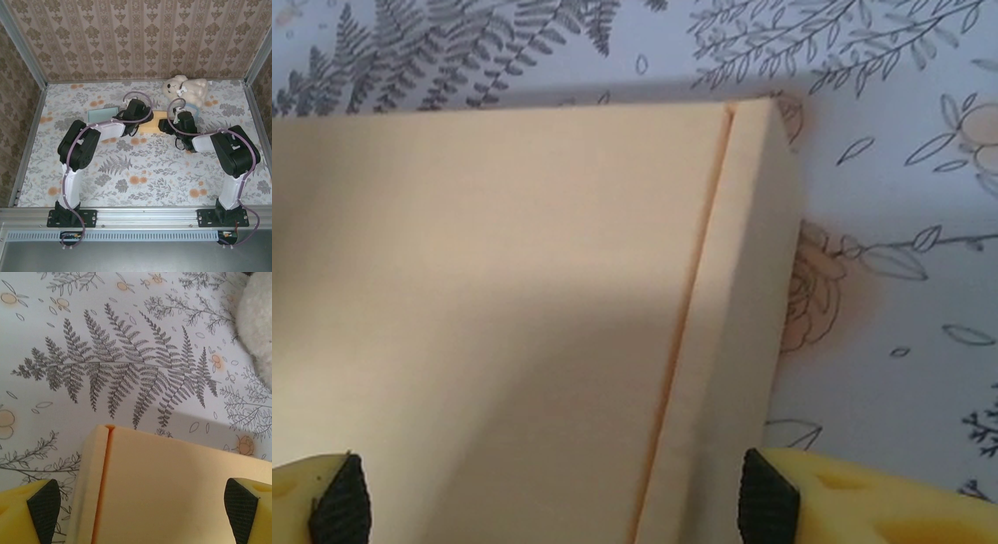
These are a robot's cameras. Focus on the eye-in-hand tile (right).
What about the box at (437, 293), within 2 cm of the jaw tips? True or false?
False

